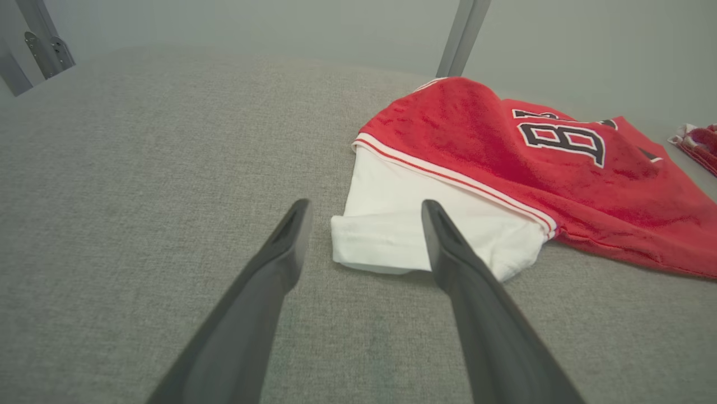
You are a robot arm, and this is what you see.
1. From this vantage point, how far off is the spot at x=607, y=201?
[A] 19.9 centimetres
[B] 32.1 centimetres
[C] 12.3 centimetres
[A] 19.9 centimetres
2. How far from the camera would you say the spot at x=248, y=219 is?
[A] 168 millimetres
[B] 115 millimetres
[A] 168 millimetres
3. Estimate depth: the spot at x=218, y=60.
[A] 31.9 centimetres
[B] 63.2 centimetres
[A] 31.9 centimetres
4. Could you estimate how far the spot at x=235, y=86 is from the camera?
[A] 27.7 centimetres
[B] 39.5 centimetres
[A] 27.7 centimetres
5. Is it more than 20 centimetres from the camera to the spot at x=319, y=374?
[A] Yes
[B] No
[B] No
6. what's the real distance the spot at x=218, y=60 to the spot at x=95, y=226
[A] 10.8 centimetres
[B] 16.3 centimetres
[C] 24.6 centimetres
[C] 24.6 centimetres
